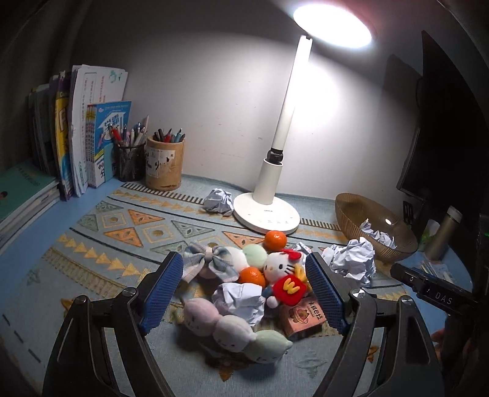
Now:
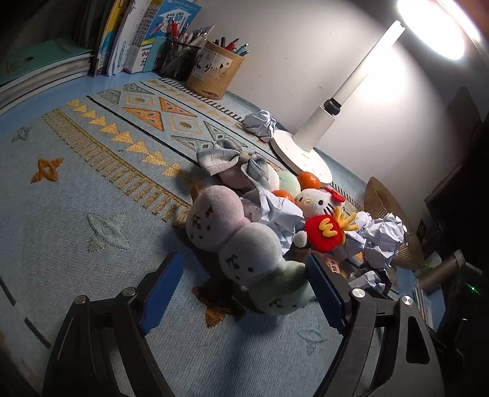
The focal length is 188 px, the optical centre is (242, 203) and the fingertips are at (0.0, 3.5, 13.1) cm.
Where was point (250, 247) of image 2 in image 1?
[226, 334]
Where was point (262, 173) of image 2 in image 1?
[226, 263]
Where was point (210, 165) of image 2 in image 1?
[185, 274]
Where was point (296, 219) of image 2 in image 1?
[255, 298]
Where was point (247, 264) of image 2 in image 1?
[229, 343]
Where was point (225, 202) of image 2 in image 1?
[199, 311]
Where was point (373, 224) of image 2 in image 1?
[340, 255]
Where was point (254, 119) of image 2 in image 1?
[211, 201]
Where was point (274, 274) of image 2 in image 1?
[250, 344]
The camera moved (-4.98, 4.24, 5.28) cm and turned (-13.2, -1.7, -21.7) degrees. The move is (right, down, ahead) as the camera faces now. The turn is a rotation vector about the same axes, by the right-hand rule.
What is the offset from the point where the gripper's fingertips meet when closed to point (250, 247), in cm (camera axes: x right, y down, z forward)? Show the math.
Same point in image 1: (226, 334)
Lens distortion: too large to triangulate
Estimated depth ~ 11.3 cm
Right of the camera = (x - centre x) * depth / focal length = (250 - 242) * 11.3 / 188 = 0.5 cm
Down from the camera = (y - centre y) * depth / focal length = (247 - 203) * 11.3 / 188 = 2.6 cm
Offset = (right, down, depth) - fingertips = (0.5, 2.6, 11.3) - (0.0, 3.5, 13.1) = (0.5, -0.9, -1.8) cm
Between the fingers? maybe
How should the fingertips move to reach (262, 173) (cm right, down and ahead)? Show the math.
Same point in image 1: (226, 263)
Lens distortion: small
Without the rotation = (226, 263) rotated by (13.2, 1.7, 21.7) degrees = (220, 210)
Shift in x = 220 - 262 = -42 px
Pixels from centre = 220 - 242 = -22 px
Depth = (focal length * move right - pixels from centre * move ahead) / shift = (188 * (-4.98) - (-22) * 5.28) / (-42) = (-936.24 - (-116.16)) / (-42) = -820.08 / (-42) = 19.5 cm
Right of the camera ~ 2.2 cm
Down from the camera ~ -3.2 cm
Offset = (right, down, depth) - fingertips = (2.2, -3.2, 19.5) - (0.0, 3.5, 13.1) = (2.2, -6.7, 6.4) cm
Between the fingers? no
